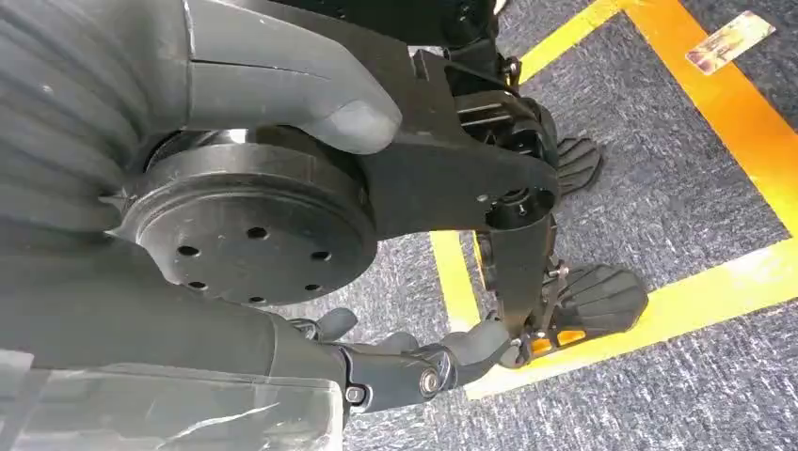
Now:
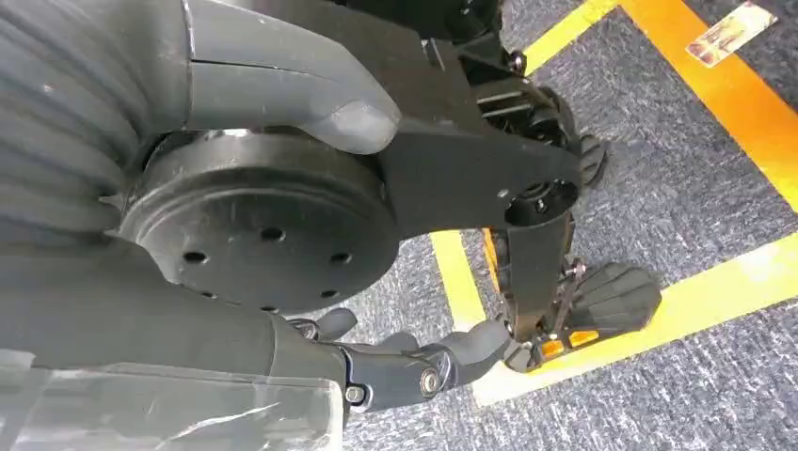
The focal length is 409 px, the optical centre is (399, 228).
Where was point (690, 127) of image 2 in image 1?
[685, 134]
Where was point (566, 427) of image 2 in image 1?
[551, 422]
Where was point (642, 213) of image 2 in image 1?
[634, 217]
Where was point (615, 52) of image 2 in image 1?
[617, 56]
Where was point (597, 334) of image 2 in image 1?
[584, 333]
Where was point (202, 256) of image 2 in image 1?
[195, 250]
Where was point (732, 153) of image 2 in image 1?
[724, 161]
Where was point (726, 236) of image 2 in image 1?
[714, 242]
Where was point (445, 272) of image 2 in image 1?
[441, 269]
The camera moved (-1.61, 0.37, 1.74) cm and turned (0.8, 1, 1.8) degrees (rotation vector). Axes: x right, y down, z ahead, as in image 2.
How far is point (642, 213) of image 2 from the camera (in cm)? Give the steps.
Same point in image 1: (634, 217)
Lens distortion: small
Corrected for the turn = (634, 217) rotated by (-0.8, -1, -1.8) degrees = (624, 216)
Shift in x = 624 - 642 = -18 px
Pixels from centre = 624 - 399 = 225 px
Depth = (focal length × move right - pixels from centre × move ahead) / shift = (409 × (-1.61) - 225 × 1.74) / (-18) = (-658.49 - 391.5) / (-18) = -1049.99 / (-18) = 58.3 cm
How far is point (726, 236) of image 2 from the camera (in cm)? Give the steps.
Same point in image 1: (714, 242)
Lens distortion: small
Corrected for the turn = (714, 242) rotated by (-0.8, -1, -1.8) degrees = (703, 238)
Shift in x = 703 - 726 = -23 px
Pixels from centre = 703 - 399 = 304 px
Depth = (focal length × move right - pixels from centre × move ahead) / shift = (409 × (-1.61) - 304 × 1.74) / (-23) = (-658.49 - 528.96) / (-23) = -1187.45 / (-23) = 51.6 cm
